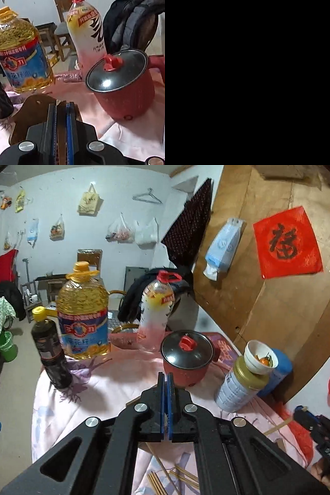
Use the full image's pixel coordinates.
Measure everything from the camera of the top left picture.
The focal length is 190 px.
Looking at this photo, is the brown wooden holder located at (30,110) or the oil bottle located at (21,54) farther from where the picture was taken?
The oil bottle
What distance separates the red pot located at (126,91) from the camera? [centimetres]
42.4 centimetres
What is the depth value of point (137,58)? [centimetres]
46.6 centimetres
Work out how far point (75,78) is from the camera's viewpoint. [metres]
0.735 metres
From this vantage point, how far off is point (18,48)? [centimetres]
56.8 centimetres
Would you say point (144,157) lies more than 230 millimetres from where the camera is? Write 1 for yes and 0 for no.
1
